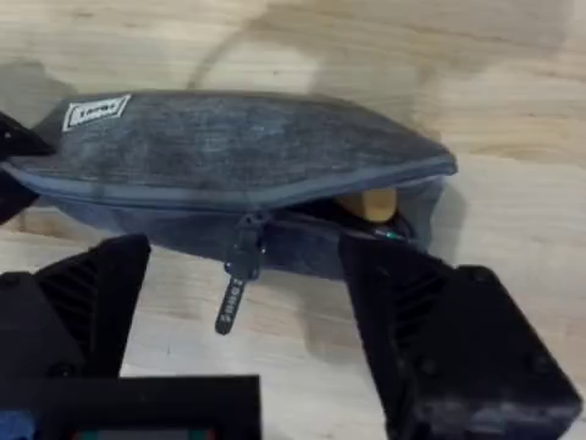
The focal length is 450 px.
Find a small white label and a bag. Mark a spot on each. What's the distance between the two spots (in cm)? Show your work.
Small white label: at (105, 109), depth ≈ 23.7 cm
Bag: at (208, 170), depth ≈ 20.3 cm
Gap in the image plane ≈ 6.7 cm
Depth gap = 23.7 - 20.3 = 3.4 cm
Straight-line distance = sqrt(gap in the image plane^2 + depth gap^2) = sqrt(6.7^2 + 3.4^2) = 7.5 cm
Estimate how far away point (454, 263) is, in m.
0.272
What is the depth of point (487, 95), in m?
0.246
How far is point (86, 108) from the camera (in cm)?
24.4
